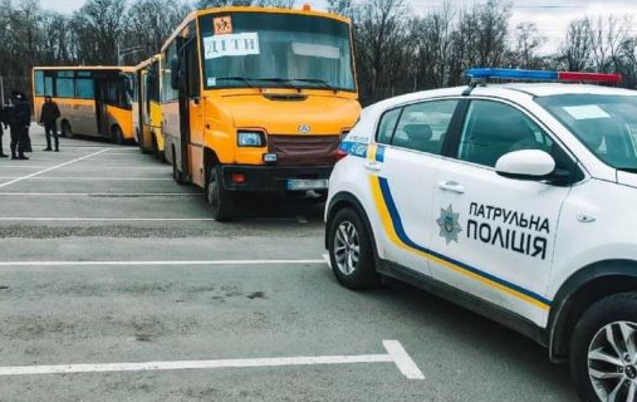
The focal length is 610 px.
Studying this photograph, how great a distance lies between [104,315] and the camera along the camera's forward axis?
481cm

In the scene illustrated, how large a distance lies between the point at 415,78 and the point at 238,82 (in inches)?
2705

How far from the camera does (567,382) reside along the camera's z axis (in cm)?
383

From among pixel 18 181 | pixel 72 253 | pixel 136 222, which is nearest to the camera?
pixel 72 253

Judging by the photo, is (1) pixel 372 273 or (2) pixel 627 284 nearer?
(2) pixel 627 284

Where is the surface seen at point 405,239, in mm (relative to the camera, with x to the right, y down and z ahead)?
(669, 295, 4739)

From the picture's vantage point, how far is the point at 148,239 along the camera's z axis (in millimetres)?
7675

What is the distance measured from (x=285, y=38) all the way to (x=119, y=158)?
11.7 meters

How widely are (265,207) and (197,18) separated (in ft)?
10.8

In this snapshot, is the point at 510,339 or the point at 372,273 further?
the point at 372,273

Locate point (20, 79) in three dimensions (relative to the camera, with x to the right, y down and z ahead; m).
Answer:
(-28.84, -11.74, 58.00)

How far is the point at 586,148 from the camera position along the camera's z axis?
3.48m

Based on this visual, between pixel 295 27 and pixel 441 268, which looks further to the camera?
pixel 295 27

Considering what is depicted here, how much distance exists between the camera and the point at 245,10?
354 inches

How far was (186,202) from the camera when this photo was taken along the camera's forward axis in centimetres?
1073

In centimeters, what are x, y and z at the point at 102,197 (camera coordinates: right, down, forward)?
(-394, -6, 1100)

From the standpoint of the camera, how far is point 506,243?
3.74 meters

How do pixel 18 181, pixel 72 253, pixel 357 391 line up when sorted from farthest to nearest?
pixel 18 181
pixel 72 253
pixel 357 391

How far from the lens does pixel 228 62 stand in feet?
28.7

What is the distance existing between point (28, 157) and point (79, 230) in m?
11.4

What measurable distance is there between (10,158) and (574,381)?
1746cm

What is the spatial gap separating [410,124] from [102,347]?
2875 mm

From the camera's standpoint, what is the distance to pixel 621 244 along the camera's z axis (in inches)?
119
